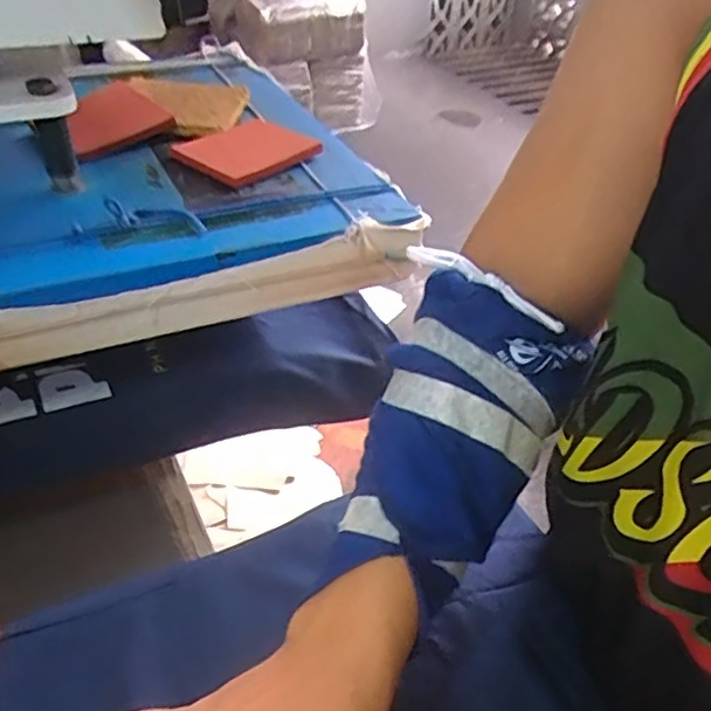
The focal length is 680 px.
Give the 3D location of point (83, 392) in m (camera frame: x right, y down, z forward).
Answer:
(-0.208, 0.029, 0.522)

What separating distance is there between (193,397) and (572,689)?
1.113 ft

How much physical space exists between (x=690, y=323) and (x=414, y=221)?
0.301 metres

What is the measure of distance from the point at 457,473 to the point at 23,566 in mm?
375

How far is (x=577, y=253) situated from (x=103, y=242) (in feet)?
0.980

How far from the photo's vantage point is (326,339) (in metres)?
0.584

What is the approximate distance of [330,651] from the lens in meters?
0.274

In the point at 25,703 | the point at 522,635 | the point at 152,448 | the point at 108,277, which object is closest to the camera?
the point at 25,703

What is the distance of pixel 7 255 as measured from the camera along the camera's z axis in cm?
43.3

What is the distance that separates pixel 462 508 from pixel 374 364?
0.956 feet

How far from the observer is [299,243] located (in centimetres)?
47.5

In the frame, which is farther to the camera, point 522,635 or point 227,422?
point 227,422

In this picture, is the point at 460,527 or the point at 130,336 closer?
the point at 460,527

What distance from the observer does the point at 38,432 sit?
1.638 feet

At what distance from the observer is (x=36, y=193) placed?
0.500 meters

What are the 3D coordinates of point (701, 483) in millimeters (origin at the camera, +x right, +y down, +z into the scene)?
(120, 44, 228)

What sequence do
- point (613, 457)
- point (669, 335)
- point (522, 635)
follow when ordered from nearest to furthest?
point (669, 335)
point (613, 457)
point (522, 635)

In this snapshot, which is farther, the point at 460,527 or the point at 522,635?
the point at 522,635

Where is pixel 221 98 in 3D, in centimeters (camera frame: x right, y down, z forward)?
(-12.1, -22.9, 65.1)

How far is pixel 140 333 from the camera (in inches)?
18.09

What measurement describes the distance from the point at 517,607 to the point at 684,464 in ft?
0.616

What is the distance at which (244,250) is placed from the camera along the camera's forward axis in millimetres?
461

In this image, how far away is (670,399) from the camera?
238mm
